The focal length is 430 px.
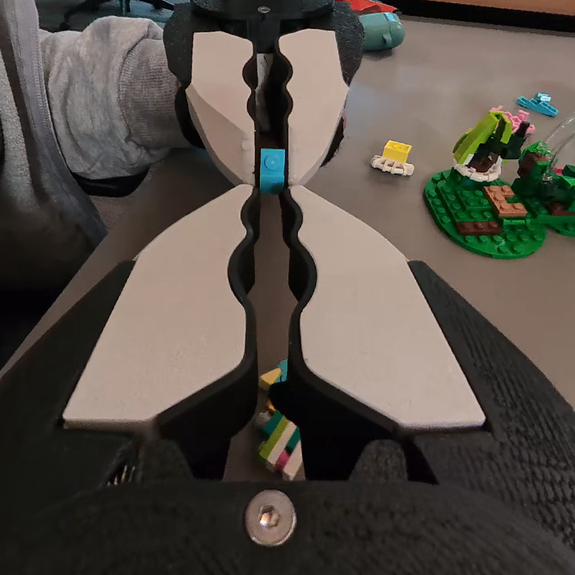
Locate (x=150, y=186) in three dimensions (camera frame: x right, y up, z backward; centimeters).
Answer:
(-9.0, 6.9, -27.2)

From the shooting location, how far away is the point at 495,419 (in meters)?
0.069

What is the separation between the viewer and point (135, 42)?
270mm

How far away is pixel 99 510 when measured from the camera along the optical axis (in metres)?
0.055

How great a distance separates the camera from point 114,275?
9.1 centimetres

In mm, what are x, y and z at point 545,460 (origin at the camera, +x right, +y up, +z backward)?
(35, -22, -65)

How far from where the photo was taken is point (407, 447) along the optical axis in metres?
0.067

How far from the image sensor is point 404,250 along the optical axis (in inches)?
9.63

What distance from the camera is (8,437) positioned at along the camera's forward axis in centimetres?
6.5

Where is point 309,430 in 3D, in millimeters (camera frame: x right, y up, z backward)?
(4, -24, -82)

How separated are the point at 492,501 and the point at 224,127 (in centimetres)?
13.1

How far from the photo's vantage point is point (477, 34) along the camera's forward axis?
1.526ft

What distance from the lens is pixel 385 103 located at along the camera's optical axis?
0.351m
